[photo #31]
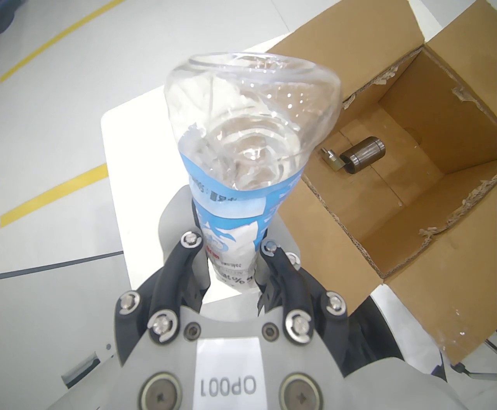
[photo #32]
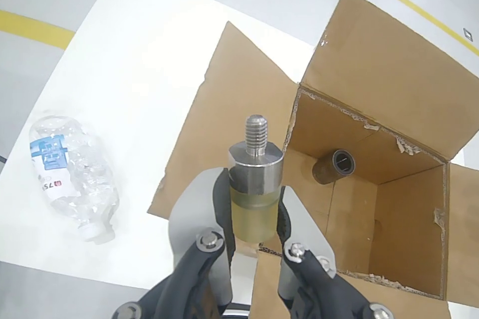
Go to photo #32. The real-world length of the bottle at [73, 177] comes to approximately 193 mm.
